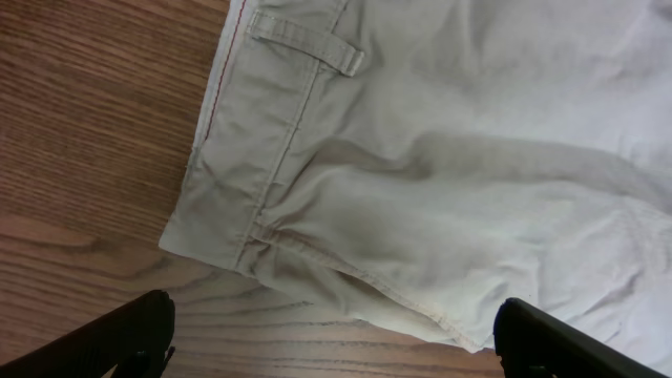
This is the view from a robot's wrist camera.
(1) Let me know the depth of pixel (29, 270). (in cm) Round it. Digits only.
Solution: 20
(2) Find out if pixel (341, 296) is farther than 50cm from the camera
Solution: No
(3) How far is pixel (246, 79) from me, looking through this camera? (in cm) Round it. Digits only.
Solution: 17
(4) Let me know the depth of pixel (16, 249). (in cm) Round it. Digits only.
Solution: 20
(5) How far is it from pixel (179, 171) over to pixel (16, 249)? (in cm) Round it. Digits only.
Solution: 11
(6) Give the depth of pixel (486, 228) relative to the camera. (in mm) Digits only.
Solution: 187
